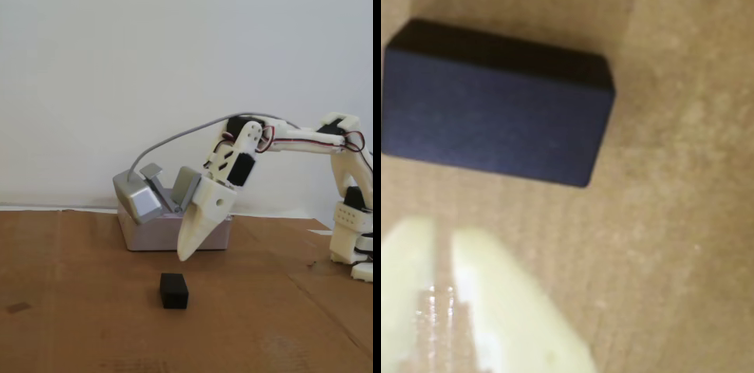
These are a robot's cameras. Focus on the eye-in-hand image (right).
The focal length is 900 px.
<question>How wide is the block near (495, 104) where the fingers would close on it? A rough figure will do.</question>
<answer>2 cm</answer>
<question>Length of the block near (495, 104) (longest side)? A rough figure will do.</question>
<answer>3 cm</answer>
